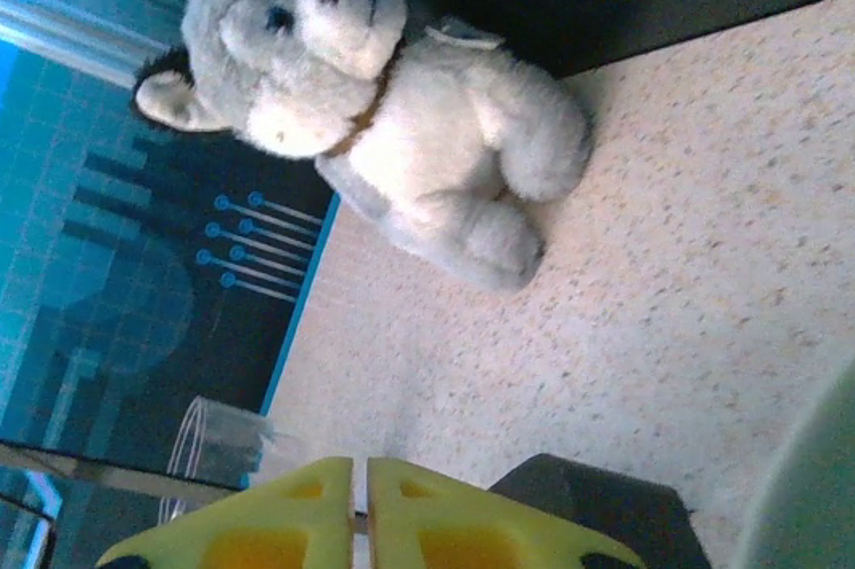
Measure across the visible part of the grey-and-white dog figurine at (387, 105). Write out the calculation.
Real span ≈ 21.9 cm
Opposite edges: (188, 1), (564, 197)
Span in pixels = √((564 − 188)² + (197 − 1)²) = 424 px
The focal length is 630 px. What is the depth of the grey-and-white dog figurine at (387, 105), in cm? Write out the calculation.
Distance from the camera = focal length × real span / span in pixels = 630 × 21.9 / 424 = 32.5 cm
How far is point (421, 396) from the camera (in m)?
0.42
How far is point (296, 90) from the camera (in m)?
0.29
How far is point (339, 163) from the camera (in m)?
0.34
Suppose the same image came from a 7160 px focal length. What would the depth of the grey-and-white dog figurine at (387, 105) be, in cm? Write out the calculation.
Distance from the camera = focal length × real span / span in pixels = 7160 × 21.9 / 424 = 369.8 cm
